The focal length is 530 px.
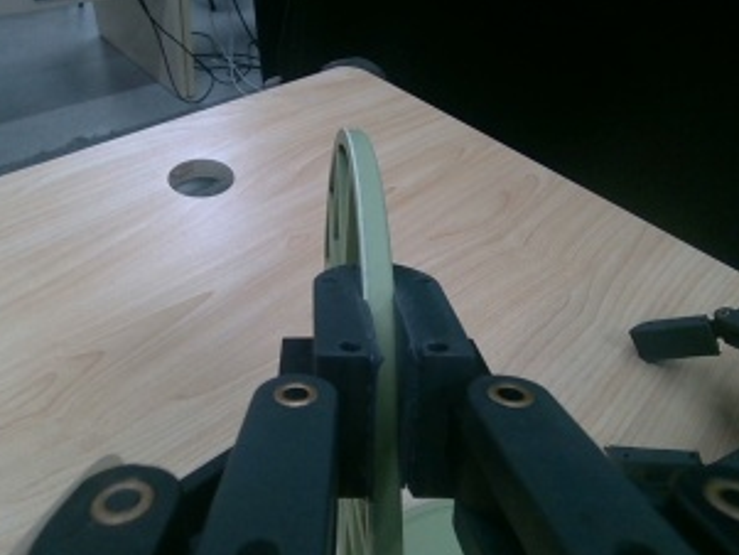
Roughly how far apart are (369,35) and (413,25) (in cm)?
16.1

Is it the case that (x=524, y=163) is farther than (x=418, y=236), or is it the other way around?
(x=524, y=163)

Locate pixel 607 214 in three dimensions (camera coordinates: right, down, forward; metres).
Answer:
(0.188, -0.050, 0.445)

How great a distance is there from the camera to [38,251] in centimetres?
31.3

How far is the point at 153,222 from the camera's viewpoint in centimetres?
35.0

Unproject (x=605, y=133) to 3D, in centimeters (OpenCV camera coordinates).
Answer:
(35.7, -22.0, 85.0)

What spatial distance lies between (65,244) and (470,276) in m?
0.266

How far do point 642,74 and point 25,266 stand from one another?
80.3 cm

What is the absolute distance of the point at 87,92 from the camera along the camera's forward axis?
5.004 ft

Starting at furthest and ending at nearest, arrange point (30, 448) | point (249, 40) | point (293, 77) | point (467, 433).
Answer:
point (249, 40)
point (293, 77)
point (30, 448)
point (467, 433)

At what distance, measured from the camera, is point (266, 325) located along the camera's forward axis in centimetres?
30.6

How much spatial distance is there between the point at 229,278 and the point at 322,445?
277 millimetres

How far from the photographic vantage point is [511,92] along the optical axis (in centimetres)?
95.8

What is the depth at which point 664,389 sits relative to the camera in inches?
12.85

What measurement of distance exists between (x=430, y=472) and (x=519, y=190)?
39.6cm

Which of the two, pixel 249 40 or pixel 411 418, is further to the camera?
pixel 249 40

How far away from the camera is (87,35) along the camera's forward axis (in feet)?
5.850

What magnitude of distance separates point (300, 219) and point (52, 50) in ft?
5.883

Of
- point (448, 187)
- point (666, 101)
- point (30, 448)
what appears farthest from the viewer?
point (666, 101)

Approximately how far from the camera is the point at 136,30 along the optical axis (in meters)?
1.561

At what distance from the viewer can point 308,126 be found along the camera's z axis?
0.469 m

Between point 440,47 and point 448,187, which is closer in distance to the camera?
point 448,187

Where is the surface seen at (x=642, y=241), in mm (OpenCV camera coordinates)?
(205, -27, 425)
